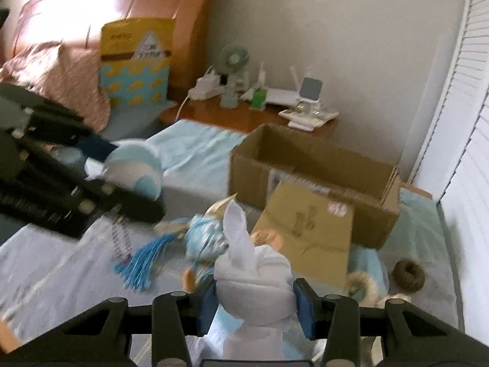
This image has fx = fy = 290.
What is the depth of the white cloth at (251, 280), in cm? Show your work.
Real size ~ 3.5 cm
Endpoints: (216, 285), (292, 276)
Size in the image = sqrt((292 - 216)**2 + (285 - 276)**2) = 77 px
Distance = focal length * real size / size in the image = 290 * 3.5 / 77 = 13.2 cm
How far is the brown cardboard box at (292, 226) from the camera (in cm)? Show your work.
Real size ~ 9.2 cm
Endpoints: (261, 214), (349, 249)
Size in the image = sqrt((349 - 261)**2 + (249 - 214)**2) = 95 px
Distance = focal length * real size / size in the image = 290 * 9.2 / 95 = 28.1 cm
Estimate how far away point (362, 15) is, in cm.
74.7
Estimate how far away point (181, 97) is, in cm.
93.7
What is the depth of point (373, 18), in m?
0.74
